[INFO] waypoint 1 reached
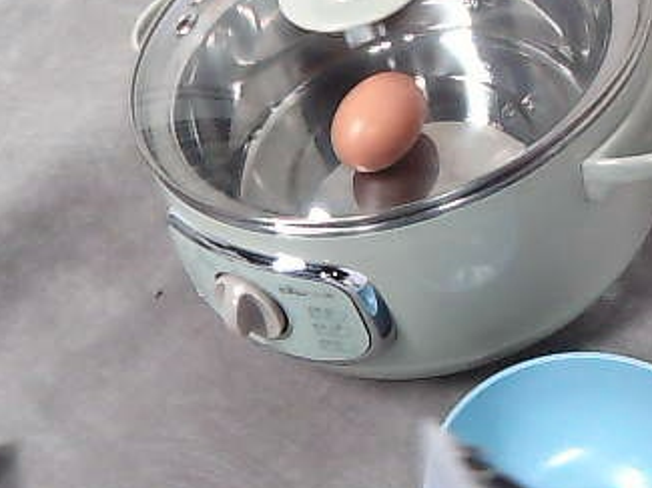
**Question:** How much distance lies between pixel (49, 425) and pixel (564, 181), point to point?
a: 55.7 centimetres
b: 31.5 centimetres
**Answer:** b

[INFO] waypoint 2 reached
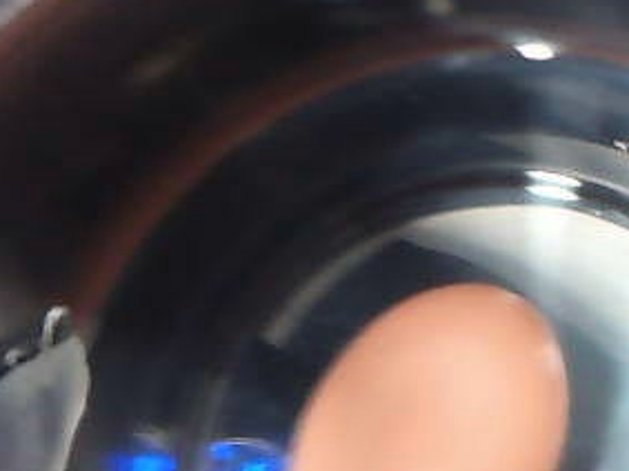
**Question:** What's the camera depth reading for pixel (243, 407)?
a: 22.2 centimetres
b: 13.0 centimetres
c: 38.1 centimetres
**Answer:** a

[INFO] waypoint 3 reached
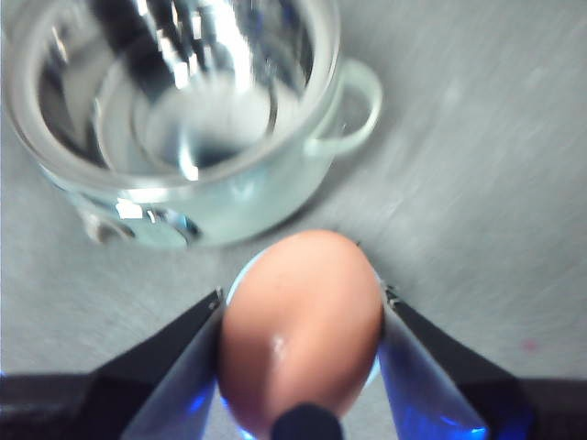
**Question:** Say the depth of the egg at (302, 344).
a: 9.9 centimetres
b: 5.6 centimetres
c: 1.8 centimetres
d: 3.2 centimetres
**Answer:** a

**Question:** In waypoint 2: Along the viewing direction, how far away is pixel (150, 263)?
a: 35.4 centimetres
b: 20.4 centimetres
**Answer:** b

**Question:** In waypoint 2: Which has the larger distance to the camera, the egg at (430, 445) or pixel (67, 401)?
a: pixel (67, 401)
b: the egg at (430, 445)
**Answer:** b

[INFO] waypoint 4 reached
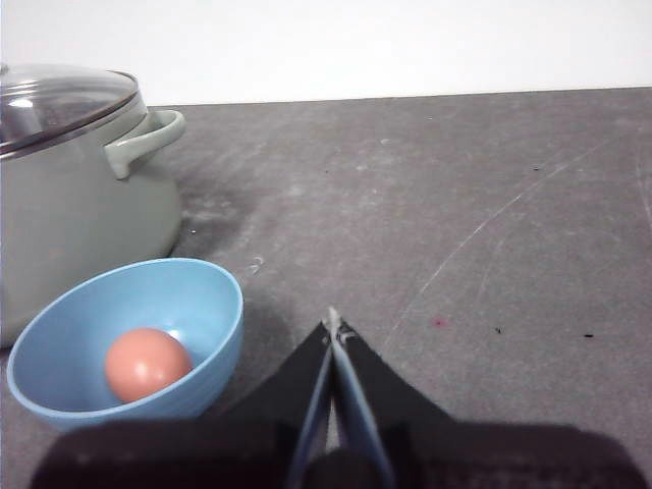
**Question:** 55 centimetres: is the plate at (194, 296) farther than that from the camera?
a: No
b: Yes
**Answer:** a

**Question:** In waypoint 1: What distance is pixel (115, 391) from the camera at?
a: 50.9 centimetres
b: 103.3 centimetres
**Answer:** a

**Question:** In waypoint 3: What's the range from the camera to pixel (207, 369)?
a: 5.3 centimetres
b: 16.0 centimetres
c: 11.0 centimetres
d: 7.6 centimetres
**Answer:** c

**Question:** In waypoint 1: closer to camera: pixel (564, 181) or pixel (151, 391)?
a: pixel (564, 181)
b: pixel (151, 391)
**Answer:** a

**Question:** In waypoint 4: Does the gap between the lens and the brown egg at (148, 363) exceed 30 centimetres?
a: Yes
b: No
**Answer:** b

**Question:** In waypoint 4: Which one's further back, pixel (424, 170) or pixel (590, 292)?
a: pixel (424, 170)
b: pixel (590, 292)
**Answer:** a

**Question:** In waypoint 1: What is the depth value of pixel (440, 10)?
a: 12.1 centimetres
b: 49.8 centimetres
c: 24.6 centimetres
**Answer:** b

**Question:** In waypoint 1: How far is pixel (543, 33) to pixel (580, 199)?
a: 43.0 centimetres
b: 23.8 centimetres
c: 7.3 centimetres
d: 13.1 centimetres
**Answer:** d

